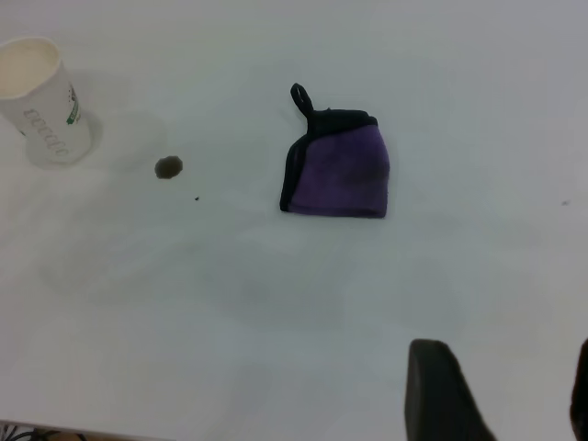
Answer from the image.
Point (387, 349) sits 0.48 m from the camera.
When point (284, 54) and point (469, 223) are compared by distance to the camera, the closer is point (469, 223).
The depth at point (132, 28) is 0.75 m.
When point (73, 191) and point (306, 284) are compared by distance to the camera, the closer is point (306, 284).
Point (412, 160) lies at roughly 0.59 m from the camera.
The estimated distance from point (284, 54) to point (387, 349) is 0.39 m.
